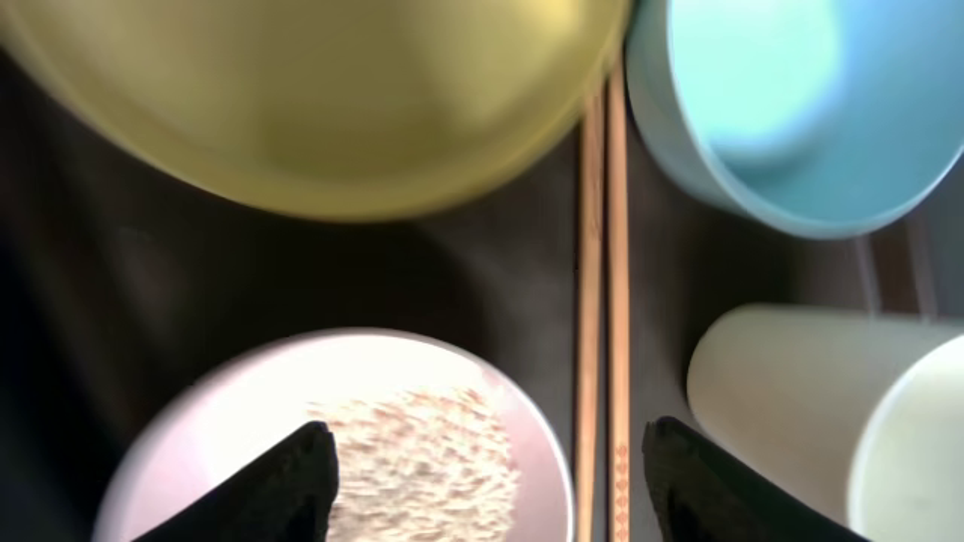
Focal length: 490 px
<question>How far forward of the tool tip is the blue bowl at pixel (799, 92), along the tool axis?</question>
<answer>5.0 inches</answer>
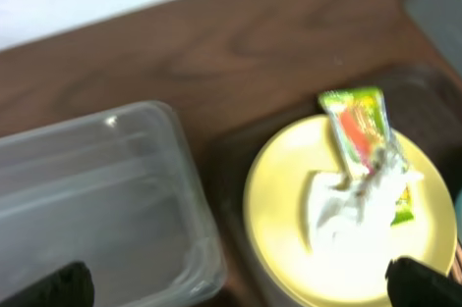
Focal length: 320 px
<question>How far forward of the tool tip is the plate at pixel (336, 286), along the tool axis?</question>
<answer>5.0 inches</answer>
